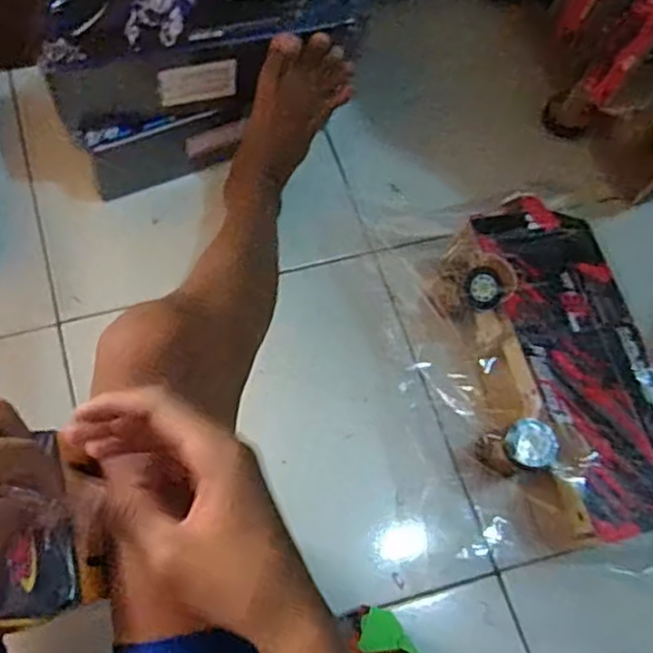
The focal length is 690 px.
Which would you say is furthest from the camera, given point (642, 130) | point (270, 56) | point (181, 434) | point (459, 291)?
point (642, 130)

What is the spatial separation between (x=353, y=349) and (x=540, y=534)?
287 millimetres

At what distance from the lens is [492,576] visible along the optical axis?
75.8cm

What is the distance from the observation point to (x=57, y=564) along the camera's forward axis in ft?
1.212

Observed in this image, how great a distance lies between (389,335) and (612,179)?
37.4 cm

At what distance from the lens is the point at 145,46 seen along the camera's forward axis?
70.1 cm

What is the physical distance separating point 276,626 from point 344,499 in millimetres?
530

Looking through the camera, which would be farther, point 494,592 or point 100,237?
point 100,237

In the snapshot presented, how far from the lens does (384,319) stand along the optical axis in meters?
0.846

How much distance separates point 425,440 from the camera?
2.627 feet

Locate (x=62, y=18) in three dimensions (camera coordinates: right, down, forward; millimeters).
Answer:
(-278, -324, 703)

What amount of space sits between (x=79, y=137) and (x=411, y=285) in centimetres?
42.5

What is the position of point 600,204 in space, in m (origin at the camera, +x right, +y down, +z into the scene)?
(0.355, -0.160, 0.975)

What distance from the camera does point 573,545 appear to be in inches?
29.40

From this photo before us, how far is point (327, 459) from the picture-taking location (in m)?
0.858

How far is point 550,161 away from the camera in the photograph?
0.995 metres

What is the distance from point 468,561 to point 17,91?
2.630 feet

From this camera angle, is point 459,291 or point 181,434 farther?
point 459,291

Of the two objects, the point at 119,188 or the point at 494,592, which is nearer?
the point at 494,592

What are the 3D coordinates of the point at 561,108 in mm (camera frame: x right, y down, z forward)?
(303, -286, 969)

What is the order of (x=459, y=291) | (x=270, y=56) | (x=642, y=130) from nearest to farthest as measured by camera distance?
(x=270, y=56)
(x=459, y=291)
(x=642, y=130)

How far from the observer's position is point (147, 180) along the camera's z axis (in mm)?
846

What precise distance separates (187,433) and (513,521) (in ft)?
1.732
